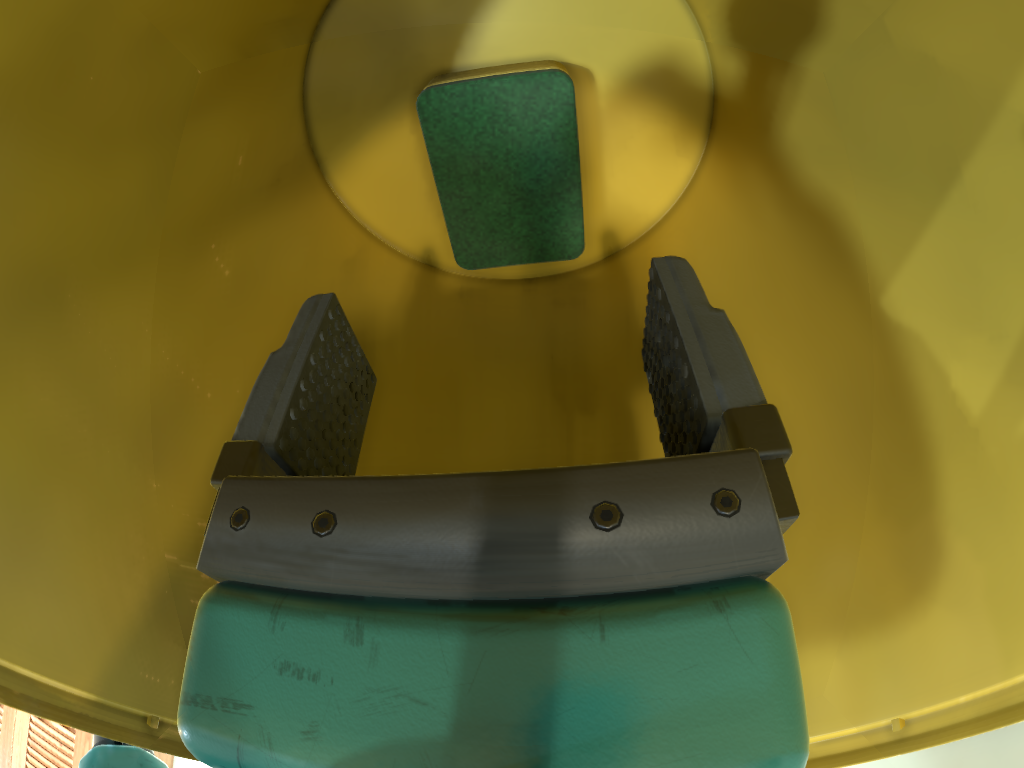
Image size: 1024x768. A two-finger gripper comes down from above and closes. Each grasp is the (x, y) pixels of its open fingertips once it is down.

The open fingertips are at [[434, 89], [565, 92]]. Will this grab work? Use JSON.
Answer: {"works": false, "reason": "too_narrow"}

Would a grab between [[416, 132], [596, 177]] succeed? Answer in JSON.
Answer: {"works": true}

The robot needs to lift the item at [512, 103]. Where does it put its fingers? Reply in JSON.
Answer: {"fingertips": [[421, 172], [597, 150]]}

